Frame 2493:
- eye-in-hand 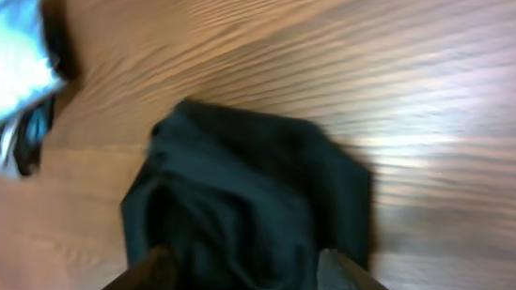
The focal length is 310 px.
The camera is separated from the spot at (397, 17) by 23 centimetres.
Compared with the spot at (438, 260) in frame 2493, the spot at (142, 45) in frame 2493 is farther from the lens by 16 centimetres.
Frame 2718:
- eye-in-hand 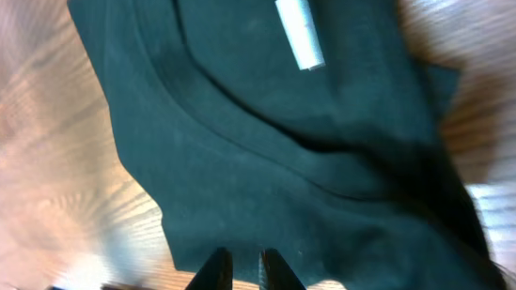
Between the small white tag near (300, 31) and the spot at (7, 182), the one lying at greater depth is the spot at (7, 182).
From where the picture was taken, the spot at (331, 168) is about 14 centimetres away.
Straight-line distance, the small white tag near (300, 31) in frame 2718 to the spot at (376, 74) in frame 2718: 4 centimetres.
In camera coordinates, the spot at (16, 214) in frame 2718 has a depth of 66 centimetres.
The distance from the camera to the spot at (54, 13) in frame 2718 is 26 centimetres.
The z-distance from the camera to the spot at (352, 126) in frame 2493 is 25 centimetres.
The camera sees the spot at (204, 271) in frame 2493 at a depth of 20 centimetres.
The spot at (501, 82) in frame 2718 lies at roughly 14 centimetres from the camera.
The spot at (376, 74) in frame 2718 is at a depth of 13 centimetres.
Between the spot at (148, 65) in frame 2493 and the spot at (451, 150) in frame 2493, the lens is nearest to the spot at (451, 150) in frame 2493.
